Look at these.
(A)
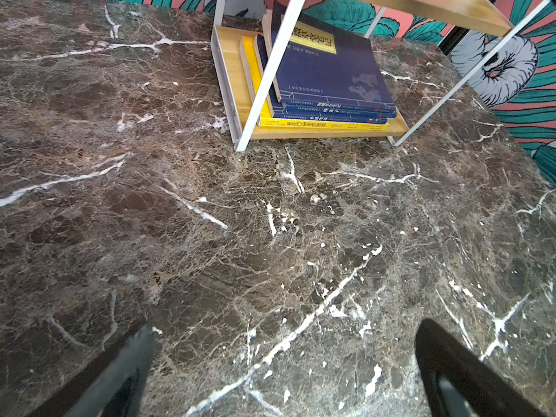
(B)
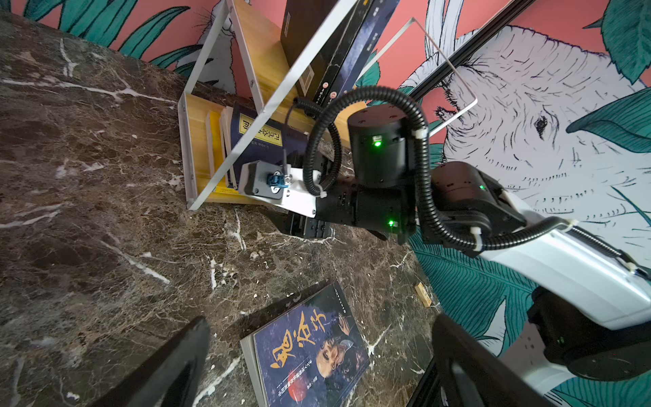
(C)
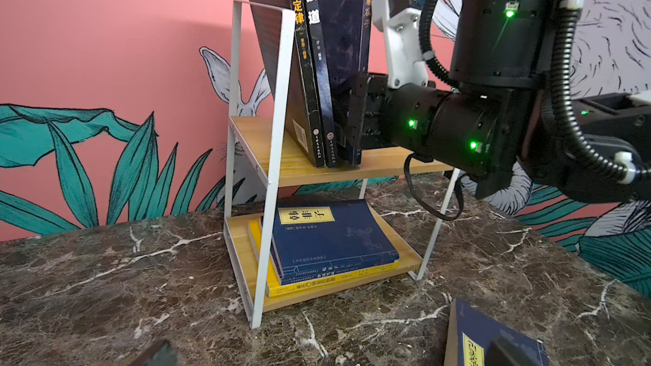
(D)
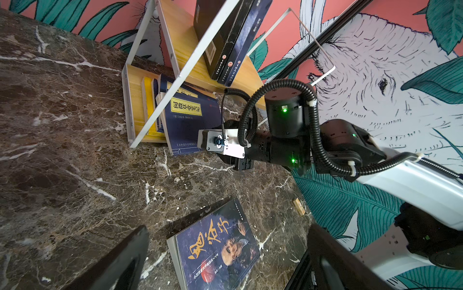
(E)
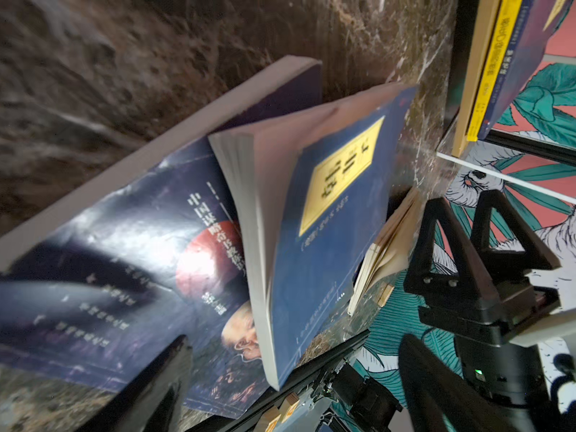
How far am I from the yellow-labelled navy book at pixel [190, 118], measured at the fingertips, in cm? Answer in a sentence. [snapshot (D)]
Distance is 31.5 cm.

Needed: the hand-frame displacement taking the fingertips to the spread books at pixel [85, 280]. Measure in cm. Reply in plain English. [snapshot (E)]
Approximately 6.6 cm to the left, 3.3 cm up and 0.0 cm back.

